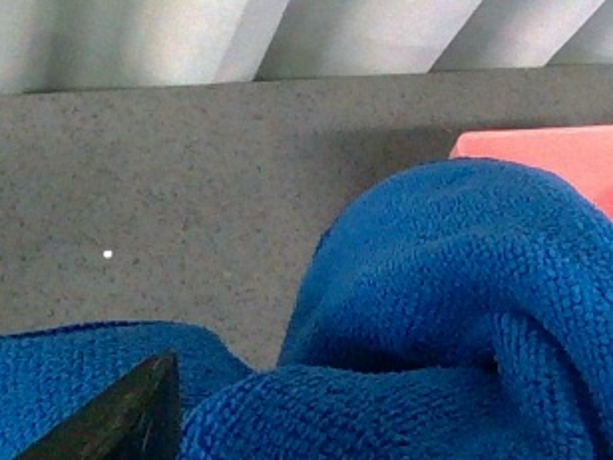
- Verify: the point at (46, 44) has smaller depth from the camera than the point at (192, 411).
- no
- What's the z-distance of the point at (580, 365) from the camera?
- approximately 9.2 centimeters
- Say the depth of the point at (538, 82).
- approximately 74.9 centimeters
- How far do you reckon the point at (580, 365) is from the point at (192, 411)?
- approximately 5.0 centimeters
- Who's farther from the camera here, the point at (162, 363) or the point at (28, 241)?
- the point at (28, 241)
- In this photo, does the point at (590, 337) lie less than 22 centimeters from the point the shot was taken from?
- yes
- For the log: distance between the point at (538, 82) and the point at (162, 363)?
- approximately 71.4 centimeters
